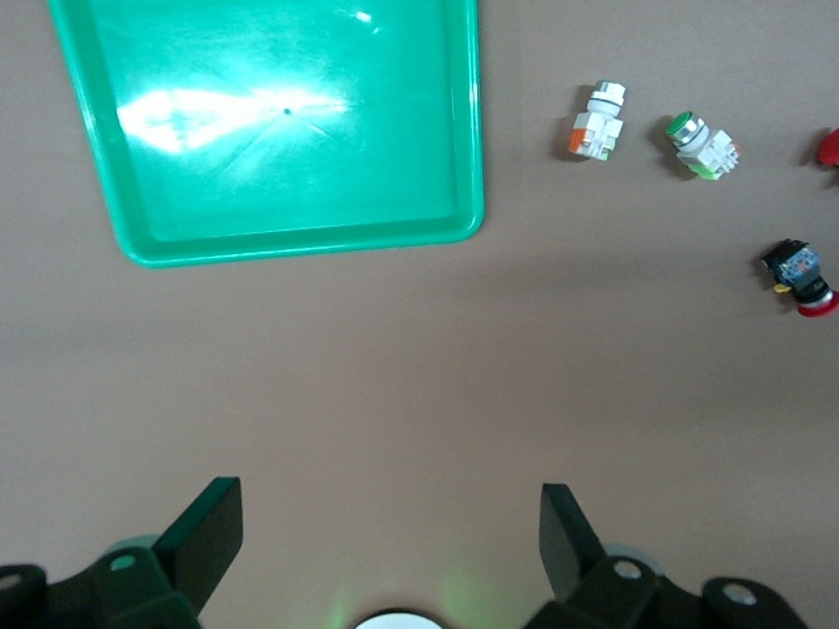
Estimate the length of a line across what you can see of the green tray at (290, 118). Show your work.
Actual size ≈ 34.0 cm
Opposite edges: (86, 134), (480, 121)
Size in pixels = √((480 - 86)² + (134 - 121)²) = 394 px
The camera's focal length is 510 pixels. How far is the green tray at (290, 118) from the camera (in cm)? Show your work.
Depth = focal length × actual size / size in pixels = 510 × 34.0 / 394 = 44.0 cm
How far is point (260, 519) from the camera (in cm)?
60.4
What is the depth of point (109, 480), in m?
0.576
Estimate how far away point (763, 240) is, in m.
0.514
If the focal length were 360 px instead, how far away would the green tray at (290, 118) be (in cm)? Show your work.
Depth = focal length × actual size / size in pixels = 360 × 34.0 / 394 = 31.1 cm
